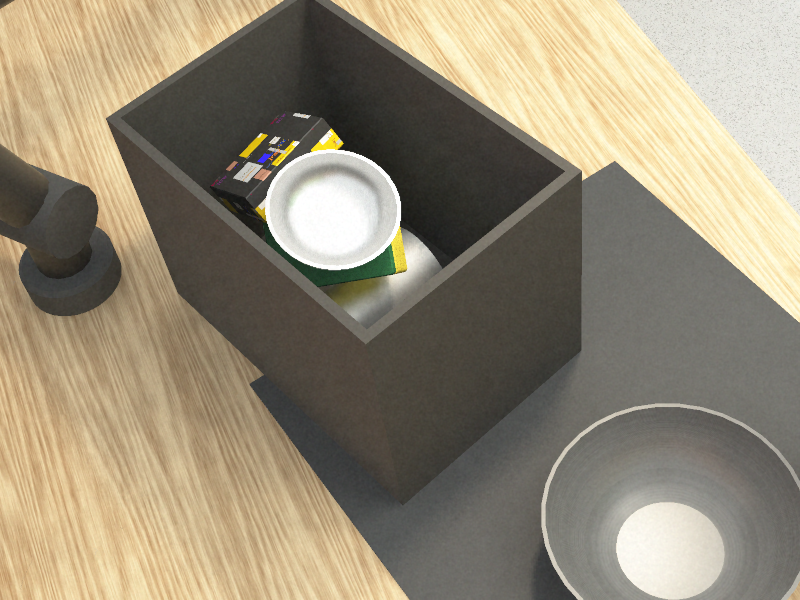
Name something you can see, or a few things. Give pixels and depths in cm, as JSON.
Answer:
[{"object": "bowl", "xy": [673, 509], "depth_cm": 96.4}]

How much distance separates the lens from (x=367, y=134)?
110.7 centimetres

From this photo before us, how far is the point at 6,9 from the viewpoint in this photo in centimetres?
141.4

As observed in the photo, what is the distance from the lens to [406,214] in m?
1.15

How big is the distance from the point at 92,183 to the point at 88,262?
0.13 metres

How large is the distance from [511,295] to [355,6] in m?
0.54

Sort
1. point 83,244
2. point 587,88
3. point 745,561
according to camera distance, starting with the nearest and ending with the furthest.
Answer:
point 745,561
point 83,244
point 587,88

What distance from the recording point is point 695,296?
108.3 centimetres

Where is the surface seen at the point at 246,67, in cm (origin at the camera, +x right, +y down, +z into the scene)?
(-12.3, -18.6, 103.2)

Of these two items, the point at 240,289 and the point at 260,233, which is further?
the point at 260,233

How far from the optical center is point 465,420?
98.6cm

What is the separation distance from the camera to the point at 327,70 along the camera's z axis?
1.09m

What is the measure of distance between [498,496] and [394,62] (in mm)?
343

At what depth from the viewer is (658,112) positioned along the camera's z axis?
121.5 cm

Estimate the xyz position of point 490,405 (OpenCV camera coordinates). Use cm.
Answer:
(7.0, 8.2, 100.2)

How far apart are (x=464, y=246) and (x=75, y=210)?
328mm

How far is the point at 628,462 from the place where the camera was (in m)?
0.97

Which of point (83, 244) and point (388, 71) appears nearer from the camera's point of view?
point (388, 71)
